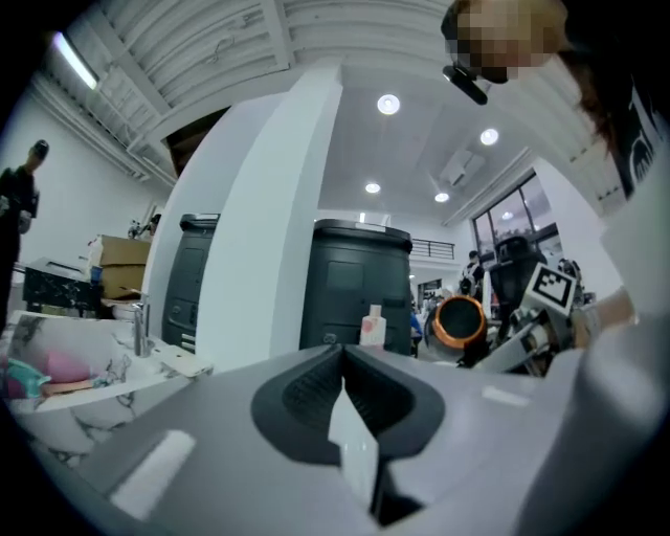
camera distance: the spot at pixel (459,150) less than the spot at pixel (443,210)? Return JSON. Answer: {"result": true}
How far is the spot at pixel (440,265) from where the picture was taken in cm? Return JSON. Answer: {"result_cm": 590.9}
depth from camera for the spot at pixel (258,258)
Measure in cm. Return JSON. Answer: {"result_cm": 34.0}
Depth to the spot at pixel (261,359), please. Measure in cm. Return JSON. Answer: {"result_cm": 29.1}
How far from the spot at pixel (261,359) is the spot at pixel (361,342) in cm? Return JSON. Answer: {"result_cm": 25.6}
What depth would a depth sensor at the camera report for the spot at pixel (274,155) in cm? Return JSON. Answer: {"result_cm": 41.0}
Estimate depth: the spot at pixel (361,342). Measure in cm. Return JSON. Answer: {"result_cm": 40.3}
